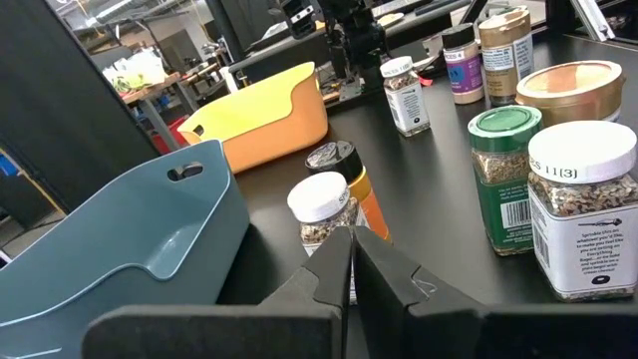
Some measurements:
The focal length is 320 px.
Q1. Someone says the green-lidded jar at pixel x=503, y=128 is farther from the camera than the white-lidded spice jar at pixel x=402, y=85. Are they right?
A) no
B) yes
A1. A

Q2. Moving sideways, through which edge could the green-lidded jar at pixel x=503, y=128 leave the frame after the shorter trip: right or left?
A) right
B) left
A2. A

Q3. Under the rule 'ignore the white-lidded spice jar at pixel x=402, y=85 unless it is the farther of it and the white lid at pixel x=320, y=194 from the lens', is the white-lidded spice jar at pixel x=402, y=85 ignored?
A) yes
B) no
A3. B

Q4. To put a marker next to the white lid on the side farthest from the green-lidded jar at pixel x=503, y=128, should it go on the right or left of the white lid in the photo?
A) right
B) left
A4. B

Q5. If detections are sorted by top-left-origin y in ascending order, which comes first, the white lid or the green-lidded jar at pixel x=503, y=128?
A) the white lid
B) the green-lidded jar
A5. B

